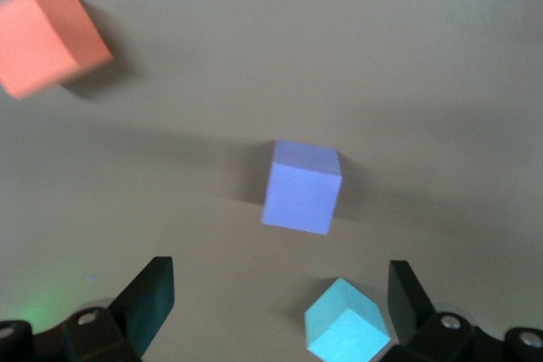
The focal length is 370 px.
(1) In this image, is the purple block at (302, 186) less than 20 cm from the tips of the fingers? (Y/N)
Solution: Y.
